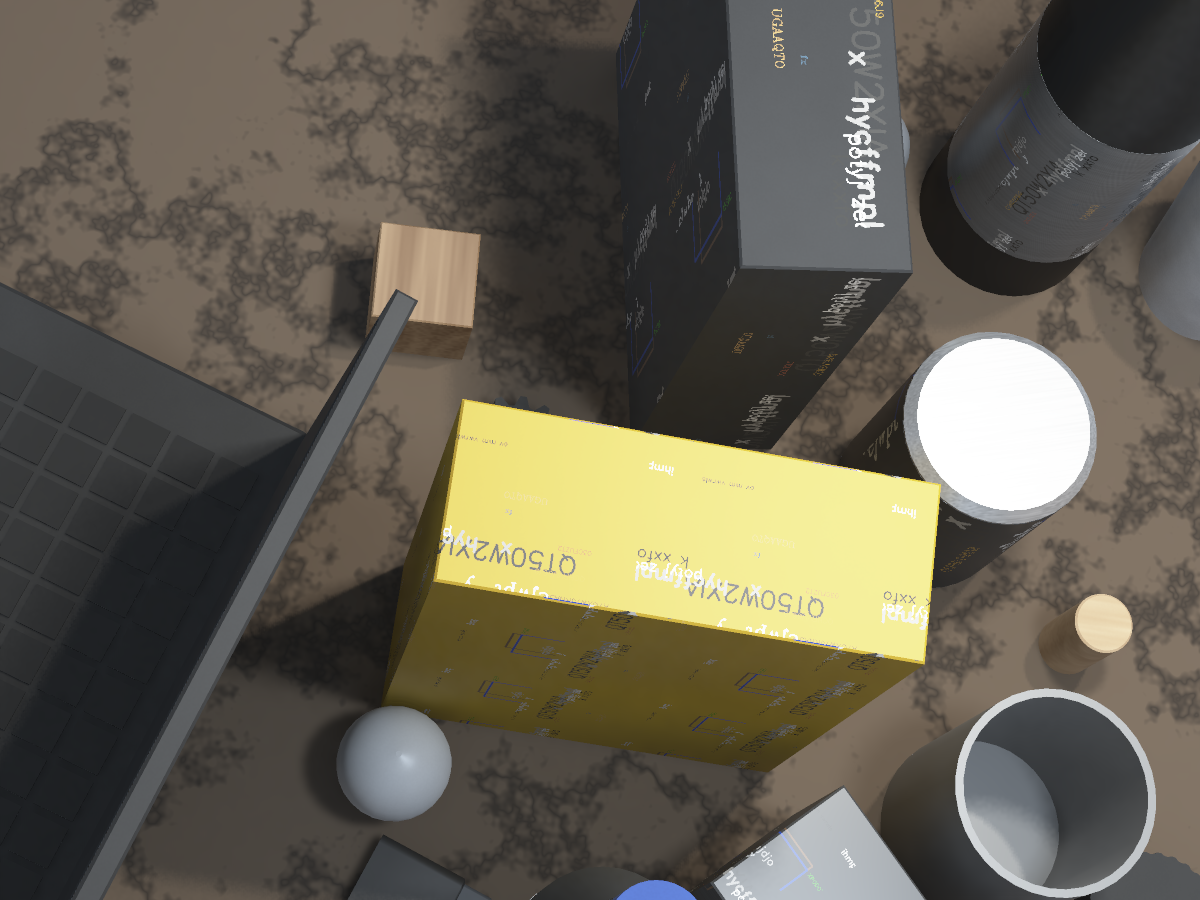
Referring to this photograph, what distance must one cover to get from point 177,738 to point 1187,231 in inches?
18.55

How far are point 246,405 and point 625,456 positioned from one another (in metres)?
0.24

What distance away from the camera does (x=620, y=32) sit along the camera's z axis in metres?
1.02

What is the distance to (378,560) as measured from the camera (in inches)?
36.90

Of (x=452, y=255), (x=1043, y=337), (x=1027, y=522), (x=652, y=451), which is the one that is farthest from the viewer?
(x=1043, y=337)

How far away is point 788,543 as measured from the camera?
29.19 inches

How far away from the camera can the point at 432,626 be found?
2.548 ft

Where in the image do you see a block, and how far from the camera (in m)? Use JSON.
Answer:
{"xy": [430, 280], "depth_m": 0.932}

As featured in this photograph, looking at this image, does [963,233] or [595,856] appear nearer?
[595,856]

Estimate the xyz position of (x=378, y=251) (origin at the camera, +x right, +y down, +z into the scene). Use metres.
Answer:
(-0.086, -0.077, 0.932)

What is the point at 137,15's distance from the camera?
98.7cm

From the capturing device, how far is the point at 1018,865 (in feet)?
3.08

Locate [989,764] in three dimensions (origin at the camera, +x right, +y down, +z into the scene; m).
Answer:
(0.154, 0.125, 0.950)

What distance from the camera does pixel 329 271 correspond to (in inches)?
38.12

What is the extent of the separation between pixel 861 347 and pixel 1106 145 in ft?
0.53

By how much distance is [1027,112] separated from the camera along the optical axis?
89.4cm

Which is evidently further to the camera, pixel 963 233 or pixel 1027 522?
pixel 963 233

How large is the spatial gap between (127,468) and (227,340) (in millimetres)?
70

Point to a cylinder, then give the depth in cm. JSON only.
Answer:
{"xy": [1085, 634], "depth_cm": 93.0}
